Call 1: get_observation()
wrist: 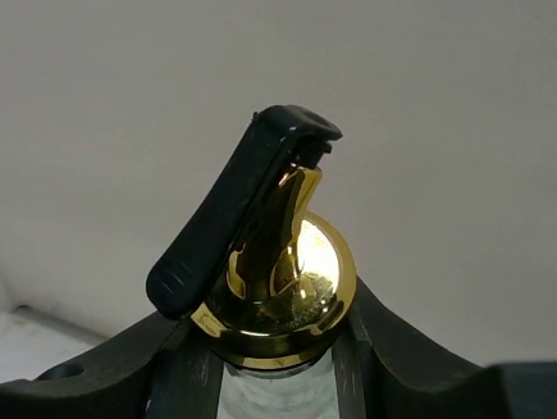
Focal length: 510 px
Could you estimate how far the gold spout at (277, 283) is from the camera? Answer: 3.8 inches
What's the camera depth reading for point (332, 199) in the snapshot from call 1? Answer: 18.5 inches
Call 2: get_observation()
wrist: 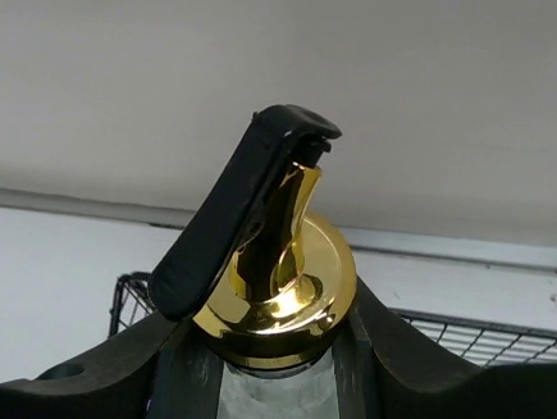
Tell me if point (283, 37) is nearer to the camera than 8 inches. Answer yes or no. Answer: no
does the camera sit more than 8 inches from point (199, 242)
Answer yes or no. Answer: no
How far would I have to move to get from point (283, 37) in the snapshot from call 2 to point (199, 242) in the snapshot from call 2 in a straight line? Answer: 9.7 inches
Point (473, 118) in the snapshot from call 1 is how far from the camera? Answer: 14.7 inches
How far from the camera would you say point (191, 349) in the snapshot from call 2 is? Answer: 3.9 inches
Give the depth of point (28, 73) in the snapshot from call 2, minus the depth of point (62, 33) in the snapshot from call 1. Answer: -5.5 inches
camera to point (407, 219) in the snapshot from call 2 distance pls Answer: 17.7 inches
